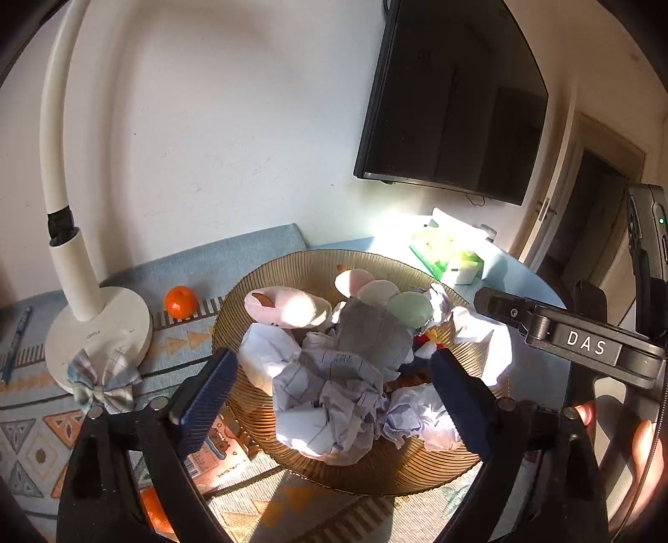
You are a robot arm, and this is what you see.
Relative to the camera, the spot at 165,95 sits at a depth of 192 millimeters.
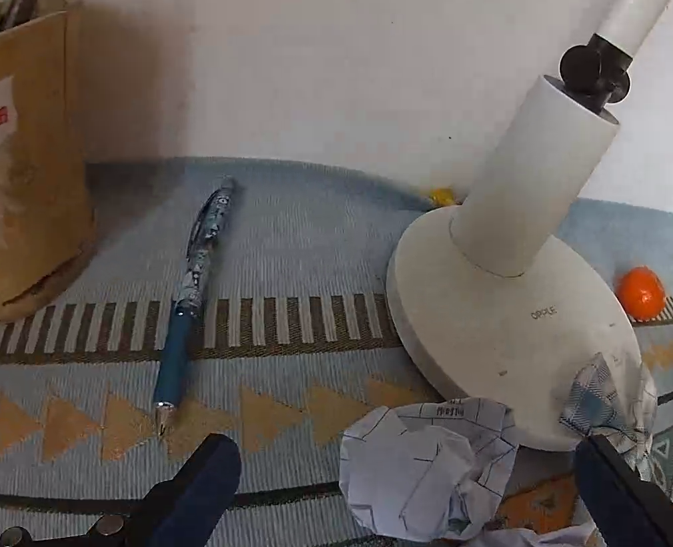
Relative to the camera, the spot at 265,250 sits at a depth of 204 millimeters.
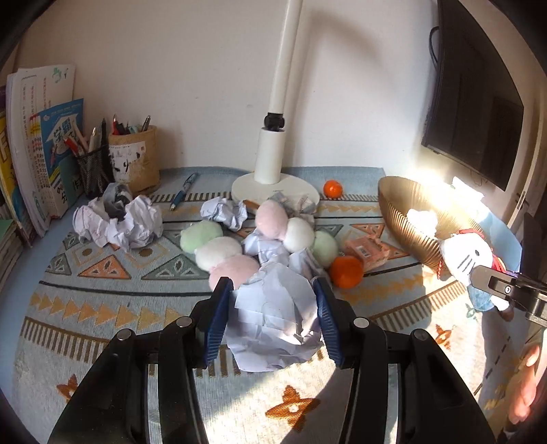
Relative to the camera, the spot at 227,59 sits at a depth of 297 millimeters.
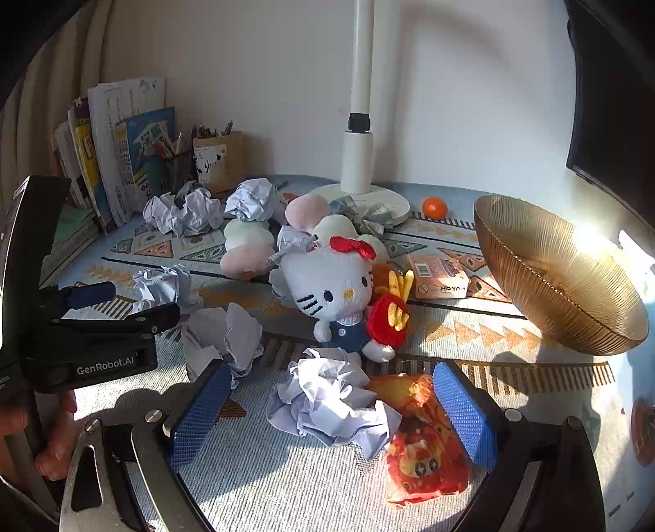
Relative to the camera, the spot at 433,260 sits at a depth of 238 millimeters.
